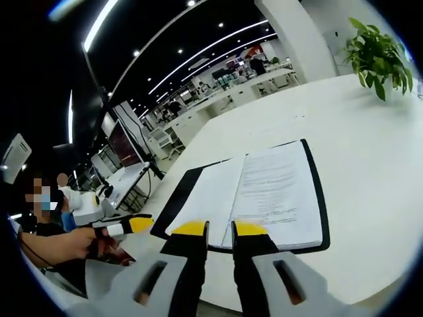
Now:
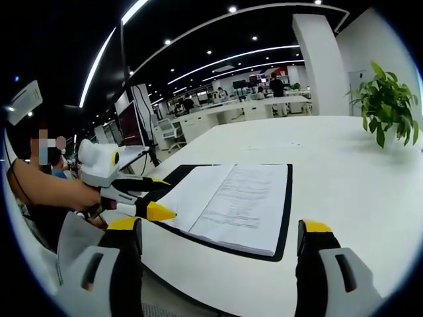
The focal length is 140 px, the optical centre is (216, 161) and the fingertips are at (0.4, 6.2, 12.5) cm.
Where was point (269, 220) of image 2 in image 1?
[306, 207]
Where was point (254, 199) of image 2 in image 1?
[281, 188]
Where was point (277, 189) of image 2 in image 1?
[301, 171]
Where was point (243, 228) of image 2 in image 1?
[281, 225]
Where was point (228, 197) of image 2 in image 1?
[252, 193]
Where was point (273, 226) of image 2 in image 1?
[312, 213]
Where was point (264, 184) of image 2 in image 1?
[285, 168]
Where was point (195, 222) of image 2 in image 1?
[226, 231]
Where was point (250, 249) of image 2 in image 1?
[295, 246]
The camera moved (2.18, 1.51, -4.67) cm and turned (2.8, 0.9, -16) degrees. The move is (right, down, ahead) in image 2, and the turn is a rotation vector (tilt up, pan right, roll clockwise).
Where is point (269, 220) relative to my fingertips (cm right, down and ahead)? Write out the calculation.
In image 1: (306, 207)
Lens distortion: too large to triangulate
Depth ≈ 24.6 cm
Right of the camera ≈ 10.4 cm
Down from the camera ≈ 11.7 cm
Offset = (right, down, depth) − fingertips = (10.4, 11.7, 24.6) − (0.4, 6.2, 12.5) = (10.0, 5.5, 12.1) cm
Between the fingers? no
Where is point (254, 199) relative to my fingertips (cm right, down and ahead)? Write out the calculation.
In image 1: (281, 188)
Lens distortion: too large to triangulate
Depth ≈ 31.7 cm
Right of the camera ≈ 8.9 cm
Down from the camera ≈ 8.9 cm
Offset = (right, down, depth) − fingertips = (8.9, 8.9, 31.7) − (0.4, 6.2, 12.5) = (8.5, 2.7, 19.2) cm
Between the fingers? no
